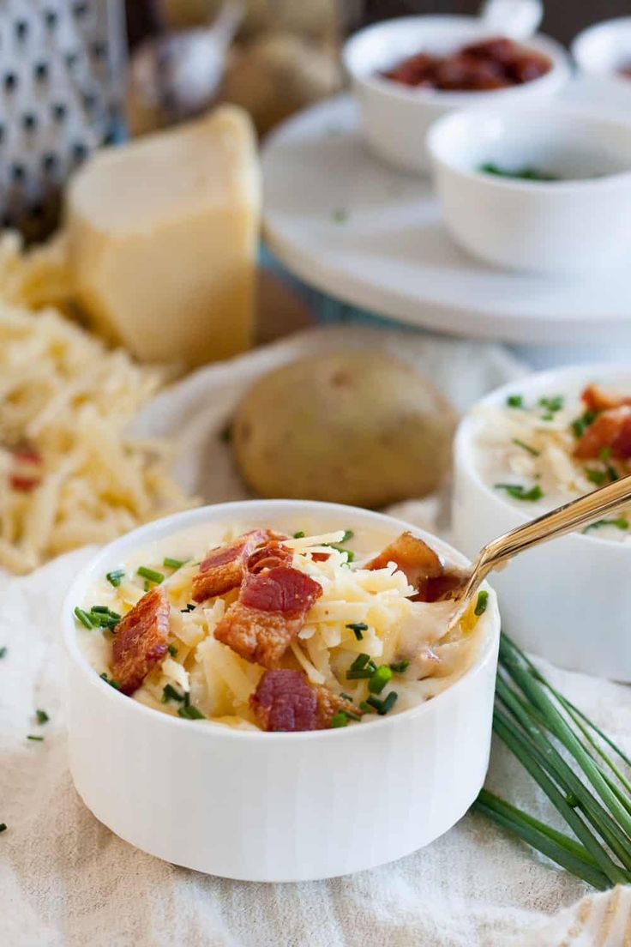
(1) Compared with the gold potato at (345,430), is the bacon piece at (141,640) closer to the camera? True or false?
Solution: True
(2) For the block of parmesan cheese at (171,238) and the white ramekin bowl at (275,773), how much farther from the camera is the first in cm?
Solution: ~30.7 centimeters
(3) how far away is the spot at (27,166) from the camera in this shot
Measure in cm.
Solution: ~77.9 centimeters
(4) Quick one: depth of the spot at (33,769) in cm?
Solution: ~47.5 centimeters
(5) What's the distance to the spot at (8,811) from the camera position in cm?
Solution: ~46.0 centimeters
